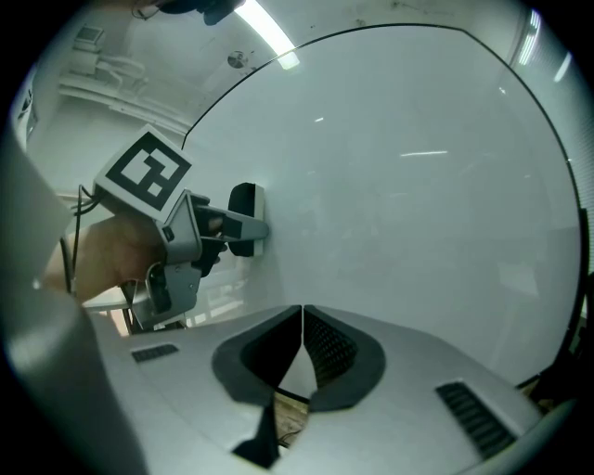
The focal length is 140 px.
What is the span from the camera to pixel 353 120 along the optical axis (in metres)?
0.152

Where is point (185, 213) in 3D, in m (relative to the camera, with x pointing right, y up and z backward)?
(-0.092, 0.018, -0.093)

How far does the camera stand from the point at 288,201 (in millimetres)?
194

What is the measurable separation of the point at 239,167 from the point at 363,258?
26.3 cm

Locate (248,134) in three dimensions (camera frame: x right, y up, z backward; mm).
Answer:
(-105, 207, -241)

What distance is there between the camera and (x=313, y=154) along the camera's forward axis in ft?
0.584

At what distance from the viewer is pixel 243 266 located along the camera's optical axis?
23.1cm

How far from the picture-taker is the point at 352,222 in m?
0.156

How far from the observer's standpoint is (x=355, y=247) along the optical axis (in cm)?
15.3

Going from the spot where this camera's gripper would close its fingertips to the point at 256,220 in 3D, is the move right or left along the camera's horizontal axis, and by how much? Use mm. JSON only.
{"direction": "left", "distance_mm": 47}

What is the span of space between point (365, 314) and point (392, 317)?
0.105ft

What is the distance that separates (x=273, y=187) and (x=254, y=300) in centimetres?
18.7

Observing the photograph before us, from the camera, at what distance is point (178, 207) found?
89 mm

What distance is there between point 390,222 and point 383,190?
1.43 inches

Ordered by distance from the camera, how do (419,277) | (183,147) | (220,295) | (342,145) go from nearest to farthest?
(419,277)
(342,145)
(220,295)
(183,147)

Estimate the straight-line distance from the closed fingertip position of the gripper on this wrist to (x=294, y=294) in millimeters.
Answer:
85

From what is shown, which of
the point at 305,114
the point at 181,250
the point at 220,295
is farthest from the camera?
the point at 220,295

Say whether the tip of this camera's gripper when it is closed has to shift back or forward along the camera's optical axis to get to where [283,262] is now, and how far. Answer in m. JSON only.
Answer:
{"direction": "forward", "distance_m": 0.089}

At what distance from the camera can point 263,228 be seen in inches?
7.24

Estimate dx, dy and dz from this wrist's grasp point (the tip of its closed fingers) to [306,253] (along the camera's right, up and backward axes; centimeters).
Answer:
(1.6, 3.0, -7.4)

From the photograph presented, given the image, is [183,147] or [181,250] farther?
[183,147]

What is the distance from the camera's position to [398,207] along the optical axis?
0.132 metres

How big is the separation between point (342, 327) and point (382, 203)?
13.2cm

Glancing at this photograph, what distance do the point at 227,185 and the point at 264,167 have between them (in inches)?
3.89

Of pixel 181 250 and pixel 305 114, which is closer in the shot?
pixel 181 250

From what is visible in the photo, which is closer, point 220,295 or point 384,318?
point 384,318

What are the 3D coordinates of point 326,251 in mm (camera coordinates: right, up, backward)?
(32, -19, -169)
